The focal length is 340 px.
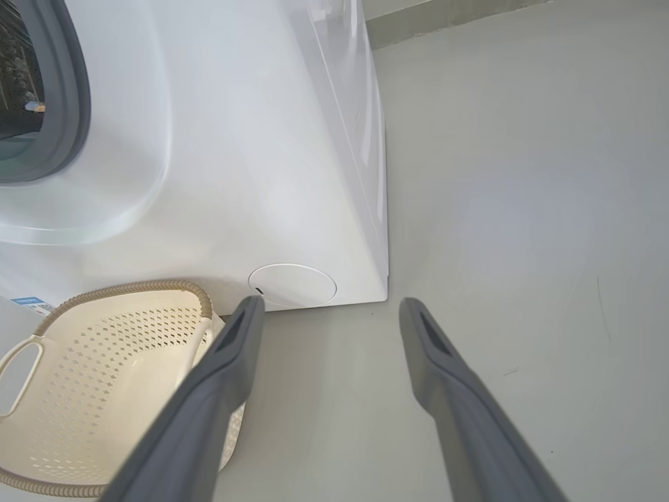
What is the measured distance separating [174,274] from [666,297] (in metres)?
0.524

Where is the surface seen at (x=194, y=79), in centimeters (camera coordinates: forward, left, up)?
(21.1, 8.8, 10.8)

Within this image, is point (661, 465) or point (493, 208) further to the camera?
point (493, 208)

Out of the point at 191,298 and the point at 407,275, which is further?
the point at 407,275

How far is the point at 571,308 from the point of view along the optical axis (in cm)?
36.5

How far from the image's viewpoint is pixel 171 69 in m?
0.207

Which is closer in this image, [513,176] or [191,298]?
[191,298]

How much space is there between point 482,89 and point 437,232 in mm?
357

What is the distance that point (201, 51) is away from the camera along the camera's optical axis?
19.7 cm

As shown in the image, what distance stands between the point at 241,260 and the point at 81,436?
337mm

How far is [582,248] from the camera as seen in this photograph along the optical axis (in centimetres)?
40.1

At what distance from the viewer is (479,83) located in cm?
67.1

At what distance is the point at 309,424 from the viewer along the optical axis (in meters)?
0.373

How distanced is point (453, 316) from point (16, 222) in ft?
1.644

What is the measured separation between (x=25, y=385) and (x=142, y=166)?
1.117ft

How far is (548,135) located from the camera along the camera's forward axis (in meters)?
0.529

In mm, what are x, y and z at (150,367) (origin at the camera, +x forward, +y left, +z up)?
(500, 276, -176)

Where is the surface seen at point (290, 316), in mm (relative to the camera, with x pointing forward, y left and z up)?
(469, 60, -90)

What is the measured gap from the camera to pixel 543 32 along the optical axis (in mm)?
715

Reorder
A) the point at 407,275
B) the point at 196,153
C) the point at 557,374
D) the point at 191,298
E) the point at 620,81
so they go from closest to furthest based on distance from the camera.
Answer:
the point at 196,153 < the point at 557,374 < the point at 191,298 < the point at 407,275 < the point at 620,81

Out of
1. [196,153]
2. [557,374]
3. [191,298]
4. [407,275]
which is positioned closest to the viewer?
[196,153]

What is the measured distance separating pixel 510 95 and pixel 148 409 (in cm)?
77.5

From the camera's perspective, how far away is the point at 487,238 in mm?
449
